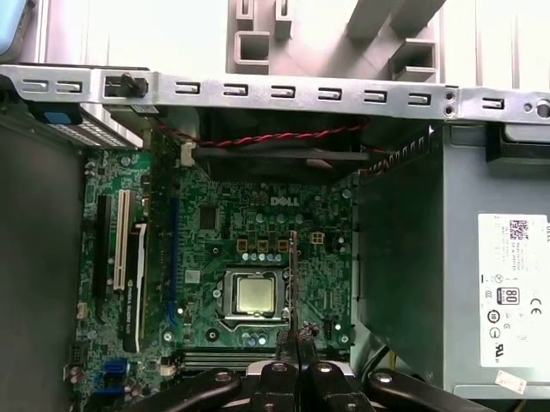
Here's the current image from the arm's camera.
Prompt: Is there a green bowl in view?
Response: No

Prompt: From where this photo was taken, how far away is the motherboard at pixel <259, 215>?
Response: Somewhere near 30.4 cm.

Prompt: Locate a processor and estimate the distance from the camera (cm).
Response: <257, 294>, 30.2 cm

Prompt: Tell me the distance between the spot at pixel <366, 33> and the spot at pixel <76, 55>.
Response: Straight line: 28.2 cm.

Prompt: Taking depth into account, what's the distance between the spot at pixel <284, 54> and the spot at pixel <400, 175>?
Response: About 17.9 cm.

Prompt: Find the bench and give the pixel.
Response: I'd need a view that shows the bench, and this one doesn't.

